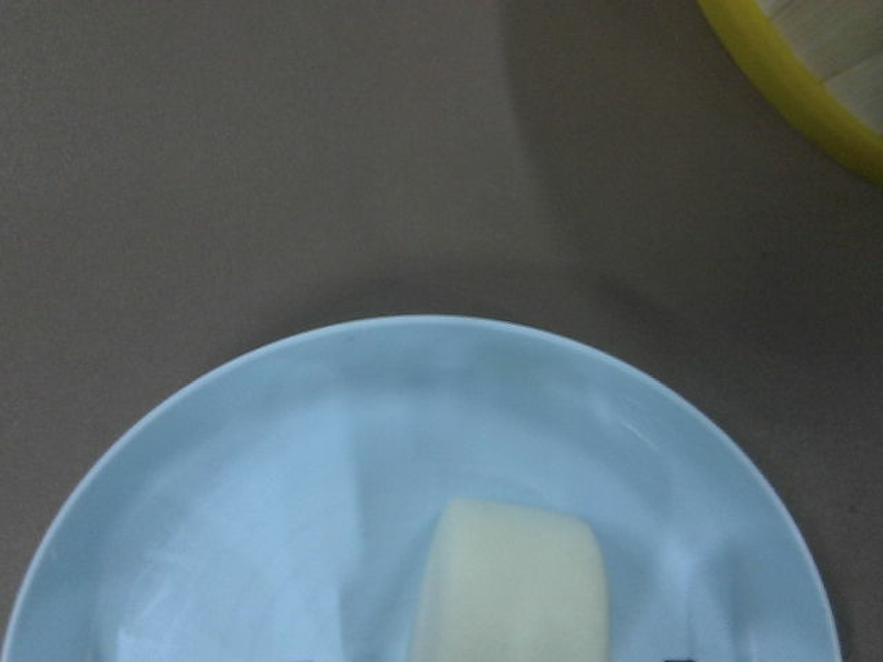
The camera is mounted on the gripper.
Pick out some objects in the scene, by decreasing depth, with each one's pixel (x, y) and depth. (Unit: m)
- light blue plate: [283, 505], 0.155 m
- white block: [502, 582], 0.128 m

